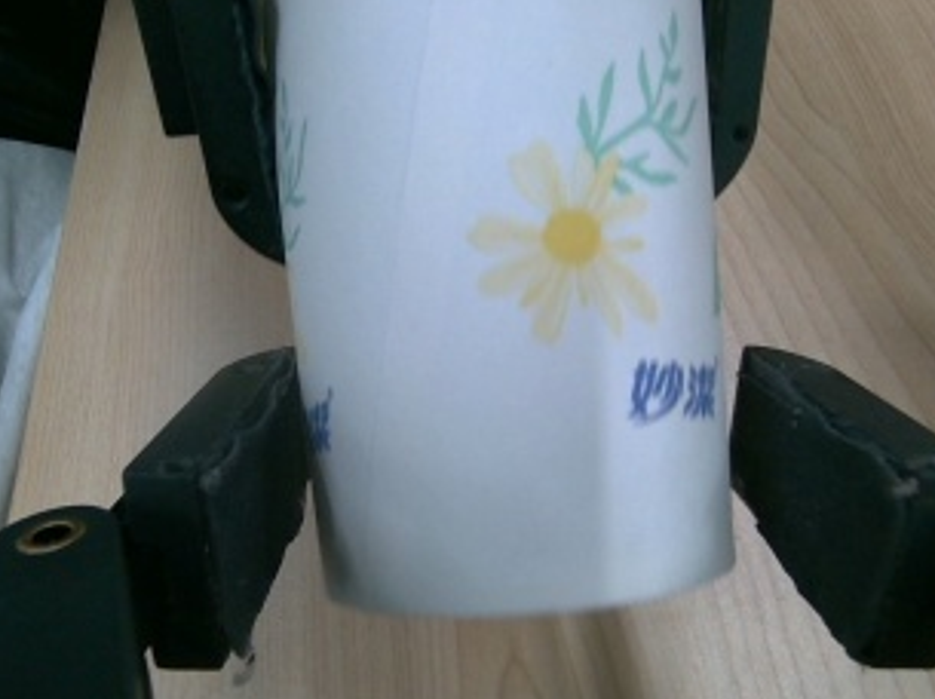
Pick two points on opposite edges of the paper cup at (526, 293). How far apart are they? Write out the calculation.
Actual span ≈ 4.8 cm
Opposite edges: (291, 308), (719, 282)
Span in the image = sqrt((719 - 291)^2 + (308 - 282)^2) = 429 px
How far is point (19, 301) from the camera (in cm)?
23.2
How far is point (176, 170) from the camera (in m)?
0.234
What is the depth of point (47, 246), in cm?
24.8
